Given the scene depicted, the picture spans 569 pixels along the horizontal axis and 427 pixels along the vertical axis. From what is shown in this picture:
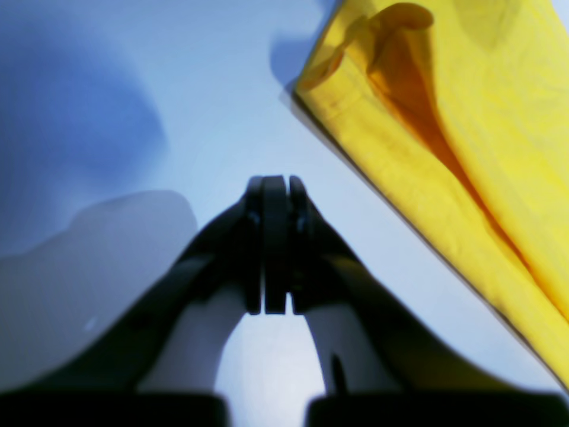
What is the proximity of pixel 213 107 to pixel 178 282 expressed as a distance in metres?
0.110

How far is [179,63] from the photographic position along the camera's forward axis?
5.90 inches

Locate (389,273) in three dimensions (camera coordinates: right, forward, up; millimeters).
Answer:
(68, 211, -39)

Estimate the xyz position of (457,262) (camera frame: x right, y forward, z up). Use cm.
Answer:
(13.0, 24.7, -3.7)

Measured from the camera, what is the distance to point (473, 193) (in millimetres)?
256

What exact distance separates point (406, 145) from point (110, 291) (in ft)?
0.638

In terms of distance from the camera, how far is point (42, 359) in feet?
0.396

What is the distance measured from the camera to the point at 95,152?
13.2 cm

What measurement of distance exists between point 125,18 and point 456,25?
0.249 meters

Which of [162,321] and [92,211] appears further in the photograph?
[92,211]

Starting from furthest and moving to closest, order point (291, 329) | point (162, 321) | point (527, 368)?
point (527, 368), point (291, 329), point (162, 321)

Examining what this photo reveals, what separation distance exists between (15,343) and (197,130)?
0.372 feet

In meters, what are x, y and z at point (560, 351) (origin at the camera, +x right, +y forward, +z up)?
(0.261, 0.309, -0.130)

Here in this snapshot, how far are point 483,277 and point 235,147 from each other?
0.736 feet

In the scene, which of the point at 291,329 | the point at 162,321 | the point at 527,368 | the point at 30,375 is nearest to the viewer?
the point at 162,321

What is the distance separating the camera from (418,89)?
215mm

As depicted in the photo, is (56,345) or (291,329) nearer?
(56,345)

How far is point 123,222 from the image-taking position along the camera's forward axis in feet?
0.443

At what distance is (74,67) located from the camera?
0.424ft

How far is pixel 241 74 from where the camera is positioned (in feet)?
0.540

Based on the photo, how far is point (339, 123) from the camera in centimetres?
19.0

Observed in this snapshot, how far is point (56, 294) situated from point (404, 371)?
13.1cm
